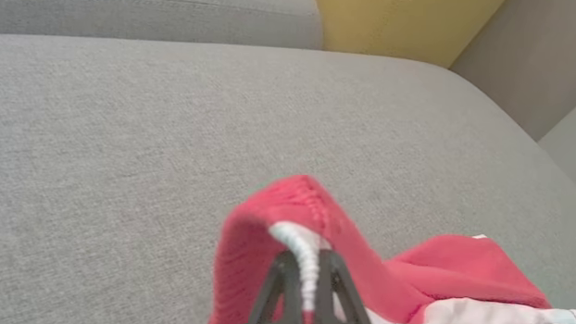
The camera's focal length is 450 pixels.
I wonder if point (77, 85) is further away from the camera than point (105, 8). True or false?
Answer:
False.
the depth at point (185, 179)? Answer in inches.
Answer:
10.6 in.
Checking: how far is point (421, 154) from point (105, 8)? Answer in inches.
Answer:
13.5 in.
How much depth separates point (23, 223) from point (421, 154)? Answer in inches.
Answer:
9.1 in.
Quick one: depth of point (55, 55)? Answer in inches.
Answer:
12.5 in.
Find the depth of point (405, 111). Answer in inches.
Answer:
19.5 in.
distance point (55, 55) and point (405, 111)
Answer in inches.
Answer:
13.1 in.
